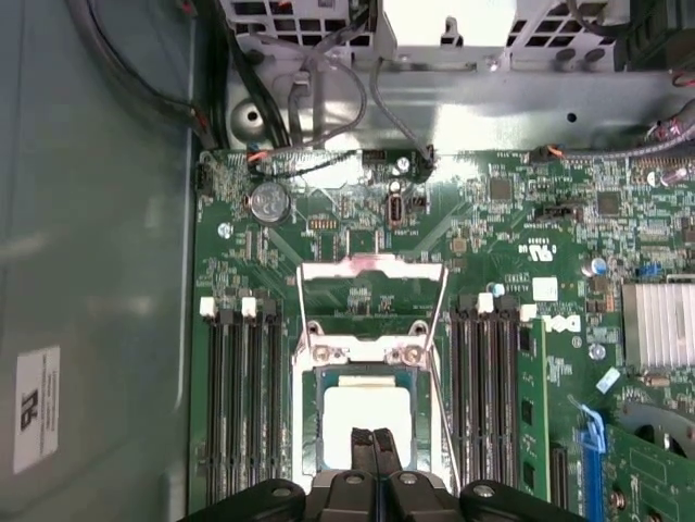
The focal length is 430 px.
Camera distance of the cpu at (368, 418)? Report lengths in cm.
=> Roughly 21.0 cm from the viewpoint.
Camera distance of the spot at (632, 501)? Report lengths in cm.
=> Roughly 18.4 cm from the viewpoint.
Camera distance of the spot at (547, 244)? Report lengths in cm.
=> Roughly 22.7 cm from the viewpoint.
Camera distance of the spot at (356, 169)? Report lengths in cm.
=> Roughly 23.0 cm from the viewpoint.
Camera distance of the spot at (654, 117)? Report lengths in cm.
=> Roughly 24.6 cm from the viewpoint.
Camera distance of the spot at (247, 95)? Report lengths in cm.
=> Roughly 25.0 cm from the viewpoint.
